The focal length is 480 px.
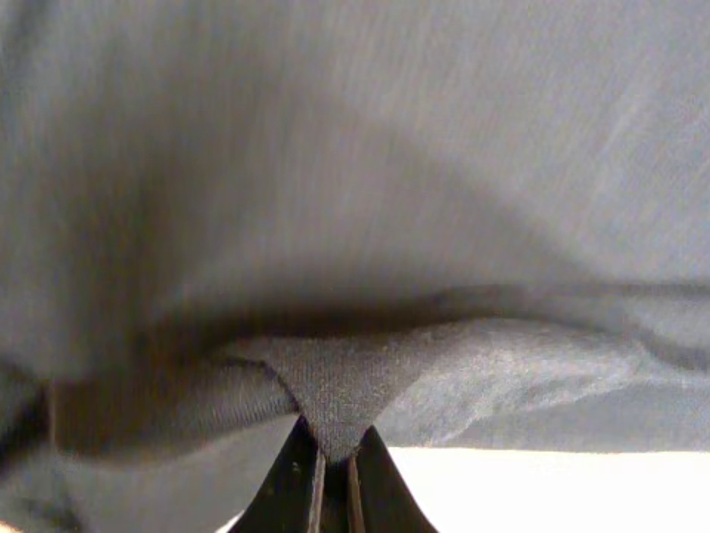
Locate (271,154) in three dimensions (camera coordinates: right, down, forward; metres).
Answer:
(-0.027, -0.036, 0.153)

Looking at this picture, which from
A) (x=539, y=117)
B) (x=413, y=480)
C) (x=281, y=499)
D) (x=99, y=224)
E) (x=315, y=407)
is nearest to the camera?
(x=281, y=499)

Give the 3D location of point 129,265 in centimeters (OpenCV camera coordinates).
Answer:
(-7.3, 0.0, 15.3)

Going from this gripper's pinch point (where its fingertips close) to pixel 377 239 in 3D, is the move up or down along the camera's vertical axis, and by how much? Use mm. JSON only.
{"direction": "up", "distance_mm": 43}

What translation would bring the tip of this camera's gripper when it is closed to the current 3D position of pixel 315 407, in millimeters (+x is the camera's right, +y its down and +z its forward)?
(-6, 3, 30)

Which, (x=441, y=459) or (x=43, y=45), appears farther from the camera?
(x=441, y=459)

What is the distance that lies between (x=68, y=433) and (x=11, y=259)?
6.1 centimetres

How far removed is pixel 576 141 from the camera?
176 millimetres

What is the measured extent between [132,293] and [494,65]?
0.143m

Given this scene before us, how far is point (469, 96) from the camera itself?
0.538 feet

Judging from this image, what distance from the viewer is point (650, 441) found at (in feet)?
0.728

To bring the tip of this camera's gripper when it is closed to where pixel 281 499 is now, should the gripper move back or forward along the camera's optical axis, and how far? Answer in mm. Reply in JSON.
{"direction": "back", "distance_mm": 34}

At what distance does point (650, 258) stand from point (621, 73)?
7.3cm

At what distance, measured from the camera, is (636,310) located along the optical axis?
19.9 centimetres

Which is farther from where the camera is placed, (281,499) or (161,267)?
(161,267)

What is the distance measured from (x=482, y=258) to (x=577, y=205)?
0.042 meters

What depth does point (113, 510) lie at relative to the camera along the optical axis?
169 mm

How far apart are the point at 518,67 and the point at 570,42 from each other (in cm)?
2.1

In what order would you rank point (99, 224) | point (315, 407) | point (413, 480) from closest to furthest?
point (315, 407) < point (99, 224) < point (413, 480)

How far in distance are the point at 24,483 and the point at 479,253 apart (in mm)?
179

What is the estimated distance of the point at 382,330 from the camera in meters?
0.174

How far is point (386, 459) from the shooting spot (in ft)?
0.242

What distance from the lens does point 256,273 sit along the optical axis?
6.35 inches

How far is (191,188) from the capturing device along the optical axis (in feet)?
0.498

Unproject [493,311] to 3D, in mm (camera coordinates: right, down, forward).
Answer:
(52, 17, 184)

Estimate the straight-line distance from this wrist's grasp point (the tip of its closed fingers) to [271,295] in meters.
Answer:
0.077

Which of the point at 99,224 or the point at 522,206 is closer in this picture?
the point at 99,224
